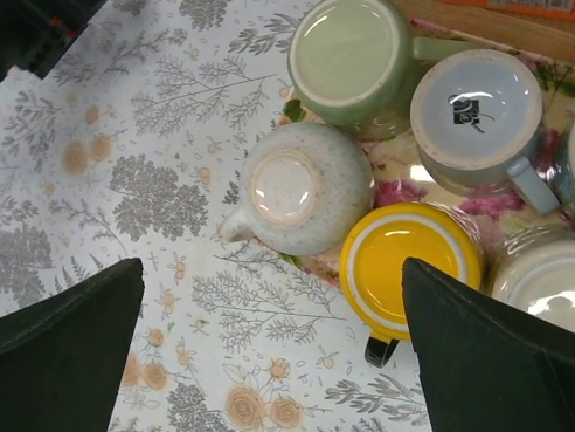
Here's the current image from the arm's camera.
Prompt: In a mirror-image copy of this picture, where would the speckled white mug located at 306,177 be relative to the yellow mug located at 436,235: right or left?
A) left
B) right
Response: B)

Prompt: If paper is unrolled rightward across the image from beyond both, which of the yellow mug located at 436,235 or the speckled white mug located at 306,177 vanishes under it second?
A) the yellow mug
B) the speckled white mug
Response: A)

